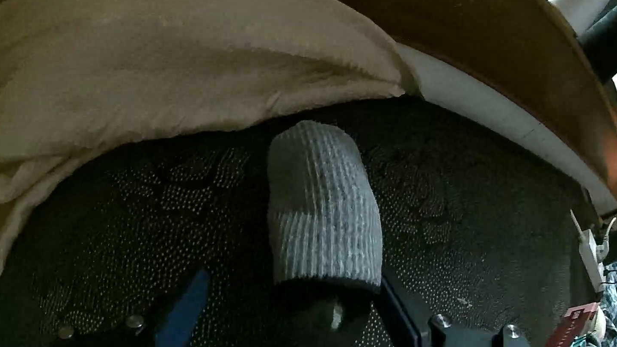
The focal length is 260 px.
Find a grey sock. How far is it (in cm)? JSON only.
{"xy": [323, 209], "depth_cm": 10.3}
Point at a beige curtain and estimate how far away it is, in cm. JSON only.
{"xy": [135, 67], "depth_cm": 10.3}
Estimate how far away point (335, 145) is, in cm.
11.9
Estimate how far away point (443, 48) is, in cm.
16.2
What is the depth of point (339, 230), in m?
0.10
